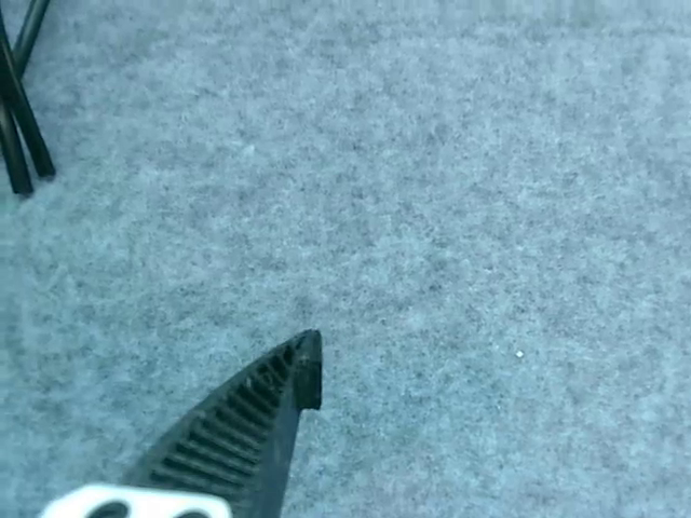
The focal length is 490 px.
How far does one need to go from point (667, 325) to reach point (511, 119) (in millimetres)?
86

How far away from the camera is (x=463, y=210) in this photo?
0.531ft

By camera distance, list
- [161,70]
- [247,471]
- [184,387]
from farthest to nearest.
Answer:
[161,70] → [184,387] → [247,471]

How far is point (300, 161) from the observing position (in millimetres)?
162

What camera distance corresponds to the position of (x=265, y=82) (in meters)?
0.168

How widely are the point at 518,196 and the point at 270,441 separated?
0.381 feet

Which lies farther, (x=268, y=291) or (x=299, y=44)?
(x=299, y=44)

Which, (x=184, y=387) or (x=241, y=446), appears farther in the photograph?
(x=184, y=387)

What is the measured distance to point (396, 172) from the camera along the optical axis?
16.4 cm

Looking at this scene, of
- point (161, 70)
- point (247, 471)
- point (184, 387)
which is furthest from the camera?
point (161, 70)

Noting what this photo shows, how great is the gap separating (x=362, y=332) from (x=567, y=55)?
0.422 feet

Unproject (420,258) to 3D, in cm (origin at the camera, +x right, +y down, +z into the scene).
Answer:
(2.0, 0.0, 15.6)

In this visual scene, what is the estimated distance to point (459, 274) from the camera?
15.6 centimetres

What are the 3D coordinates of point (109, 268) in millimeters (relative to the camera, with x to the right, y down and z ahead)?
(-75, 3, 147)

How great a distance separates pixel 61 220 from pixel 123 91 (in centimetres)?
4.8

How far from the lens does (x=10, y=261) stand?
145mm

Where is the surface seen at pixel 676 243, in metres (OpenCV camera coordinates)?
(0.108, -0.005, 0.167)

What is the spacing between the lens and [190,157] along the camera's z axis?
158 mm

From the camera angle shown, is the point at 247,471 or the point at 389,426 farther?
the point at 389,426

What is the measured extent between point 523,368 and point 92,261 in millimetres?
135

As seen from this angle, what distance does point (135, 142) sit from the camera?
6.22 inches

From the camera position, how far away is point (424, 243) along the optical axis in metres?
0.158

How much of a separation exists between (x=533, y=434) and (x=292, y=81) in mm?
138
